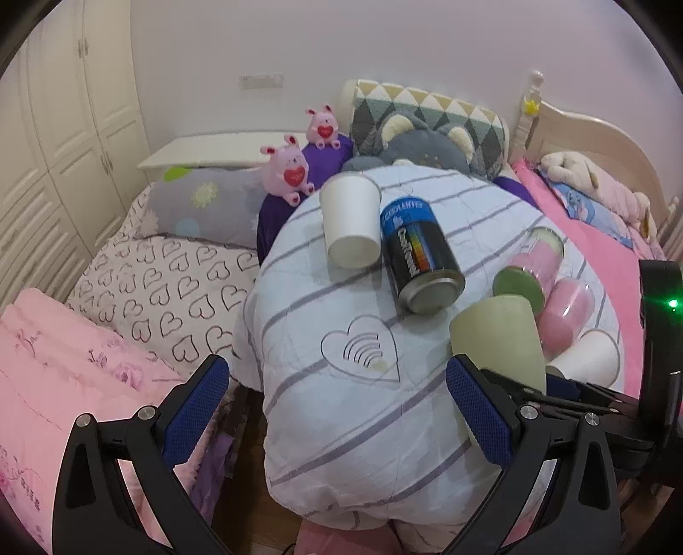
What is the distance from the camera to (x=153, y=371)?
44.1cm

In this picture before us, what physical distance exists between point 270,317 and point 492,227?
1.139 feet

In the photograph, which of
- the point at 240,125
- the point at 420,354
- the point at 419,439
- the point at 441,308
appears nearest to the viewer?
the point at 419,439

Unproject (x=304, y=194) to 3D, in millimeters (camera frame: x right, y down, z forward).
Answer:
(-78, -212, 620)

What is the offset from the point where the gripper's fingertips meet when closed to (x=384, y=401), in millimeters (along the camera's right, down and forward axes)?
(38, 59, 57)

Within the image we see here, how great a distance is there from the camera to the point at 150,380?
16.53 inches

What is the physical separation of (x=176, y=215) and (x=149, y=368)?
0.67m

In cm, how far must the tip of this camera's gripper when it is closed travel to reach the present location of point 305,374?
8.5

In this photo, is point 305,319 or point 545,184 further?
point 545,184

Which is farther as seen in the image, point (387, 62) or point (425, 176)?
point (387, 62)

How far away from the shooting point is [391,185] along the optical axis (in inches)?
15.71

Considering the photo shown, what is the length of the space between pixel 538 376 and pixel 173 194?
1.19m

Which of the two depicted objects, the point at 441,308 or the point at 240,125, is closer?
the point at 441,308

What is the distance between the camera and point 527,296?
0.714 ft

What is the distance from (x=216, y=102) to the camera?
3.614 feet

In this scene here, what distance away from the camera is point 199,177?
0.91 m

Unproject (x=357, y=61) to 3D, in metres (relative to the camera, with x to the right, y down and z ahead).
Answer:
(0.097, -0.978, 0.869)

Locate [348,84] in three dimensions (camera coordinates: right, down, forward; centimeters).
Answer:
(5.4, -83.5, 88.9)

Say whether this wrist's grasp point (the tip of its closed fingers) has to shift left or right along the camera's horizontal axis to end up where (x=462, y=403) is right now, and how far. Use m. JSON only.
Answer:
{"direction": "right", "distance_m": 0.051}

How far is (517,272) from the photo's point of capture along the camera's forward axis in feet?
0.72

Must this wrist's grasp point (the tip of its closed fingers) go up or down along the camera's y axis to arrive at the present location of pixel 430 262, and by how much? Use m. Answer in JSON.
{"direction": "up", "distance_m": 0.050}

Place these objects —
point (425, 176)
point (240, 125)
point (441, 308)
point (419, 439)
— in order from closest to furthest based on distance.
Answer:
point (419, 439), point (441, 308), point (425, 176), point (240, 125)

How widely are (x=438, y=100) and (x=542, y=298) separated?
3.414 feet

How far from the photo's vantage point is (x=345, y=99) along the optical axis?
0.89 metres

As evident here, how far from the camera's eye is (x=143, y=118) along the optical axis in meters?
1.16

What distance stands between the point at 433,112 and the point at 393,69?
0.965 ft

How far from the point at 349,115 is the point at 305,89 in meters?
0.34
